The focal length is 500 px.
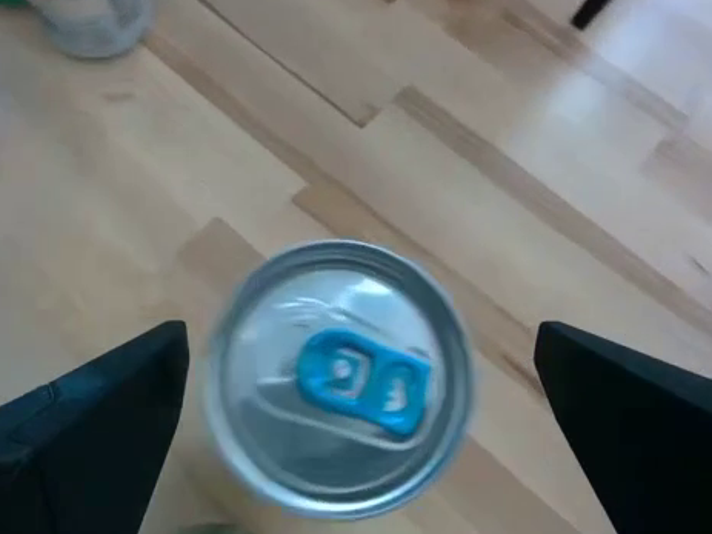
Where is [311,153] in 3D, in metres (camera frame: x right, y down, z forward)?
(-0.024, -0.060, 0.263)

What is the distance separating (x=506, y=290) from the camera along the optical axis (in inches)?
10.03

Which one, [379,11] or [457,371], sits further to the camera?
[379,11]

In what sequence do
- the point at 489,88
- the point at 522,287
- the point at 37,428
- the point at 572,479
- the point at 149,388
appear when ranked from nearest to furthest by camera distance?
the point at 37,428
the point at 149,388
the point at 572,479
the point at 522,287
the point at 489,88

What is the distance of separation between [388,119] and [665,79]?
17.7cm

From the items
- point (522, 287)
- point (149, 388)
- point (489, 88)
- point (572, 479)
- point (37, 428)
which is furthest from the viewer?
point (489, 88)

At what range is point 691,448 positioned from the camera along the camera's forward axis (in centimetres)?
7.1

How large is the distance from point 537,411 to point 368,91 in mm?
187

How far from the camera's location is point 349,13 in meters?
0.29

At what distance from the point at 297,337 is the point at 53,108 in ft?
0.76

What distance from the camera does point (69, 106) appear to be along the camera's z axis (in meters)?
0.25

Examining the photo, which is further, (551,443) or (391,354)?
(551,443)

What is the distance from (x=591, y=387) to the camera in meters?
0.09

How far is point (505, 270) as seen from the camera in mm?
258

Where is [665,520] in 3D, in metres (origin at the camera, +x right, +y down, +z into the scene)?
(0.046, 0.038, 0.076)

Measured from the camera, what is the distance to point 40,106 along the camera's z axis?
24.8 centimetres

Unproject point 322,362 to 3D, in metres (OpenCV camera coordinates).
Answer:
(-0.006, 0.018, 0.095)

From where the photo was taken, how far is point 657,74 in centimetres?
31.2

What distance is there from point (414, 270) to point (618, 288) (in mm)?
204

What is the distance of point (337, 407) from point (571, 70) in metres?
0.29

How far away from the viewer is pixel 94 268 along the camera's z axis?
0.749 feet

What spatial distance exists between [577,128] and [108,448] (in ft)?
0.96
